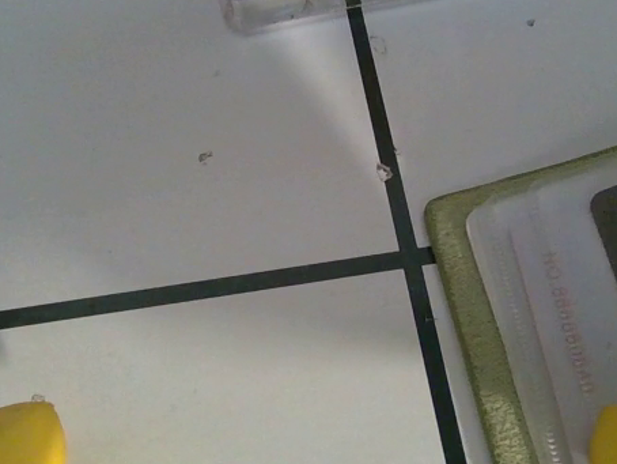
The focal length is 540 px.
Q1. With the gripper camera fixed, should the olive-green card holder seen at (487,339) be shifted right or left to centre it horizontally?
1. right
2. left
A1. 2

Q2. Does a 4 centimetres forward stroke of the gripper leave the fingertips short of the olive-green card holder seen at (487,339)?
1. Yes
2. No
A2. 2

